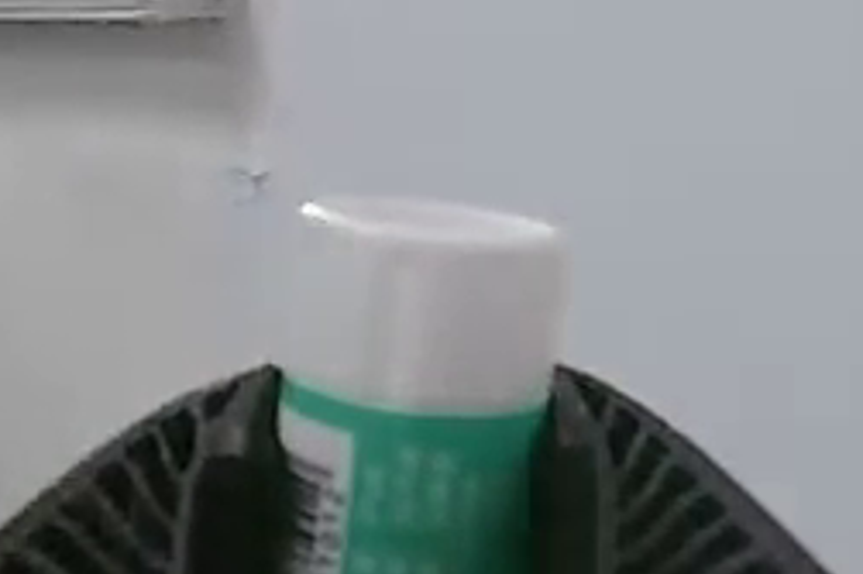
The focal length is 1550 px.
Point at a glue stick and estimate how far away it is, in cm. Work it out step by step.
Location: (421, 331)
Opposite edges: (291, 552), (521, 572)
Apparent span = sqrt((521 - 291)^2 + (572 - 552)^2) = 231 px
True span: about 1.8 cm
Distance = focal length * true span / apparent span = 1550 * 1.8 / 231 = 12.1 cm
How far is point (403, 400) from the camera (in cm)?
11.5
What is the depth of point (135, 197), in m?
0.618
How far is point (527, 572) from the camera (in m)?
0.122
